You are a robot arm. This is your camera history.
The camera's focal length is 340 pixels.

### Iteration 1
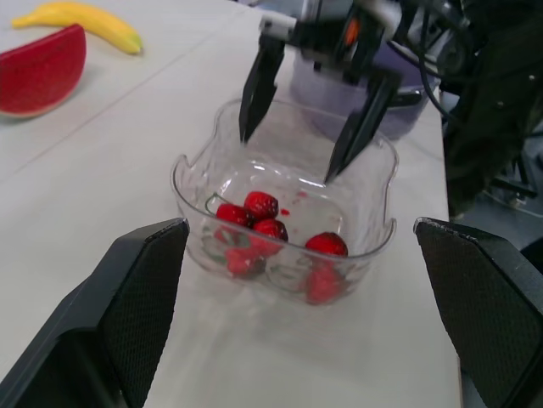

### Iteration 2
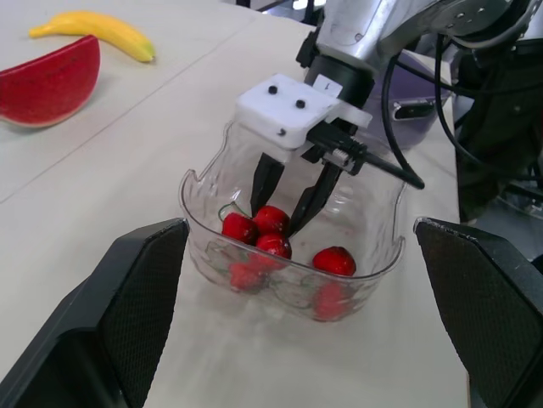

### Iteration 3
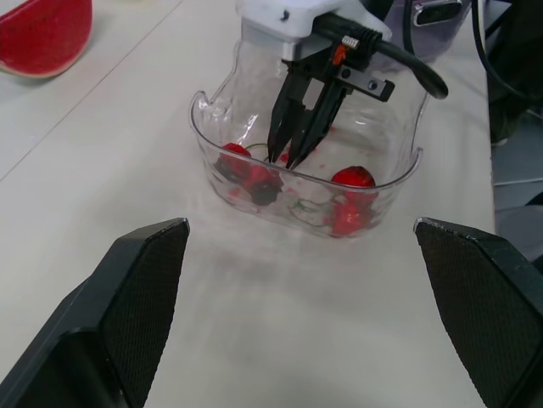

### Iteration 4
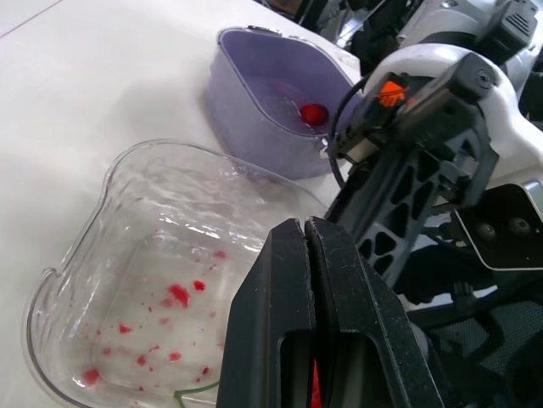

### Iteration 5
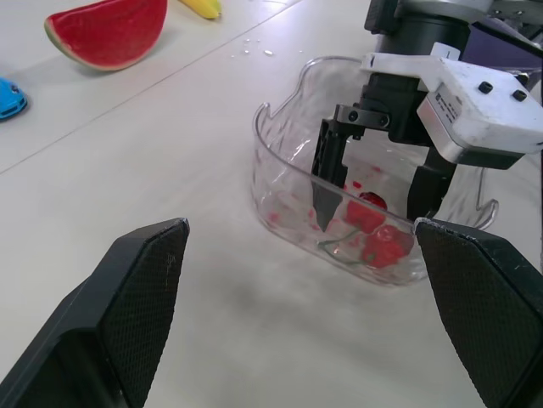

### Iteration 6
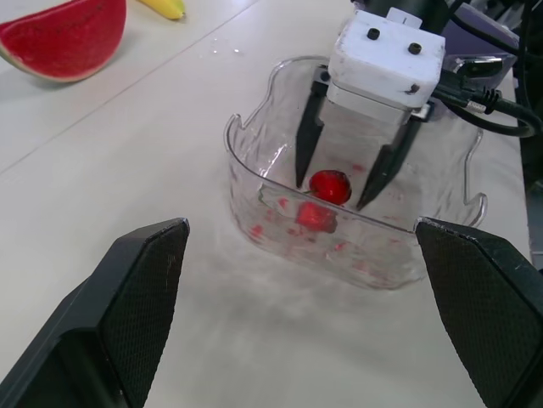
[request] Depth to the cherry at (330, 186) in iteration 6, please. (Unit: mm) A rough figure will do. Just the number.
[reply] 248
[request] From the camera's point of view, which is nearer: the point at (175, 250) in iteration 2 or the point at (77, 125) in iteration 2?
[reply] point at (175, 250) in iteration 2
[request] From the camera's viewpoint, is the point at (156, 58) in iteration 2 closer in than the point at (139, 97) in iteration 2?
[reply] No
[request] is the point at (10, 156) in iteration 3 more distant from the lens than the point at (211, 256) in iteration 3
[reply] Yes
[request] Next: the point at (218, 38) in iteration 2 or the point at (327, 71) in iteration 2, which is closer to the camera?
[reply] point at (327, 71) in iteration 2
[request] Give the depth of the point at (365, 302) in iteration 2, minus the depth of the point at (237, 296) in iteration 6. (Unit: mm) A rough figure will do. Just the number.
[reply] 44
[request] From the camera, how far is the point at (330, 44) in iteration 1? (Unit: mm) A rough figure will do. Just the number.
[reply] 209
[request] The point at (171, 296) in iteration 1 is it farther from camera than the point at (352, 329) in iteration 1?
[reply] No
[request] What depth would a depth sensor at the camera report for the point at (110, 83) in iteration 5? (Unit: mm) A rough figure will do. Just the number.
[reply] 343
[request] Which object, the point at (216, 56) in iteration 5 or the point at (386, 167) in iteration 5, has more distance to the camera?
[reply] point at (216, 56) in iteration 5
